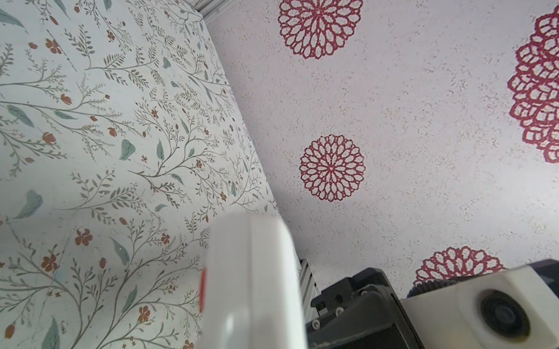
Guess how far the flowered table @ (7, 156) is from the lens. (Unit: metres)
0.202 metres
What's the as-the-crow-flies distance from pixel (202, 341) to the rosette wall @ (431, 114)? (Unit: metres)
0.756 metres
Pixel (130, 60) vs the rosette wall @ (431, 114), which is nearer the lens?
Pixel (130, 60)
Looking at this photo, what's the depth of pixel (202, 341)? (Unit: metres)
0.063 metres
